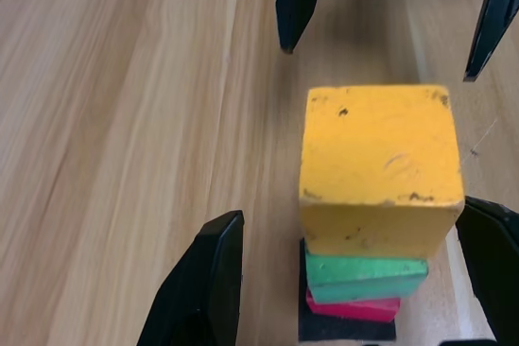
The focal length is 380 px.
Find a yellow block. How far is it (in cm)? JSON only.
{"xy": [381, 194], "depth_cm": 9.3}
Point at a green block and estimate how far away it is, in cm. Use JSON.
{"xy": [337, 279], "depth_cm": 12.3}
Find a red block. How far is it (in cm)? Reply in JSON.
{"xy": [383, 310], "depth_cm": 16.1}
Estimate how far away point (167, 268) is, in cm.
21.1
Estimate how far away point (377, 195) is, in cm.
9.3
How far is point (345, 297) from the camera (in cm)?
14.6
